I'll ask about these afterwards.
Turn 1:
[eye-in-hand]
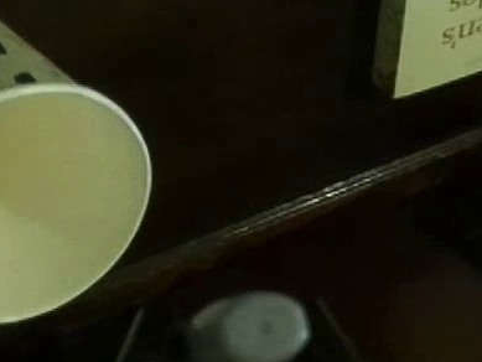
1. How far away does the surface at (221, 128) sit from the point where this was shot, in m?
0.448 m
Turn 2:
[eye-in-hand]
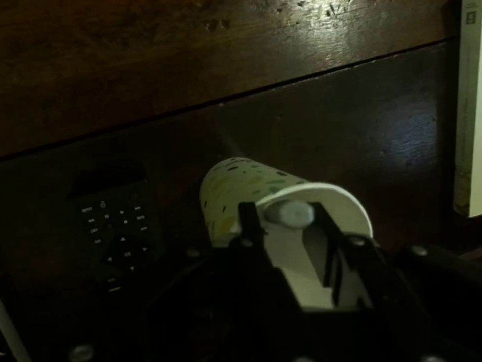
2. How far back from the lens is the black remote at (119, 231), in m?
0.249 m
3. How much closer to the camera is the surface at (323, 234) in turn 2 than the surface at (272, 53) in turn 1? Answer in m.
0.299 m
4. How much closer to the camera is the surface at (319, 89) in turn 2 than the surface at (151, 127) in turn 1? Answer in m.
0.132 m
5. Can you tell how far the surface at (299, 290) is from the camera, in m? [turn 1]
0.476 m
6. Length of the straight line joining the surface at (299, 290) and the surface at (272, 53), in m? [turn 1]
0.121 m
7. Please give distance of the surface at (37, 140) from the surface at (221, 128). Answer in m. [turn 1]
0.143 m
